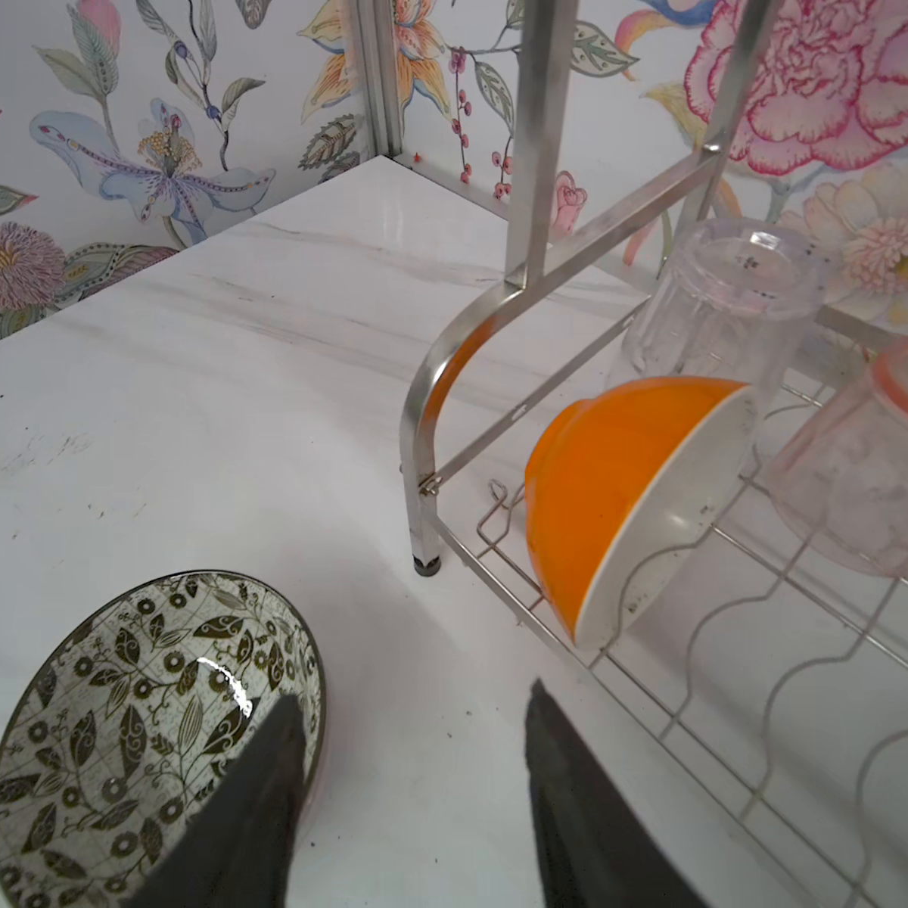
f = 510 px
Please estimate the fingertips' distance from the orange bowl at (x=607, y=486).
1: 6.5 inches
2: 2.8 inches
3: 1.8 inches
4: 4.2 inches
4
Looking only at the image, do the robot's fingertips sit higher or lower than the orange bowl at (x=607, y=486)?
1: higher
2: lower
2
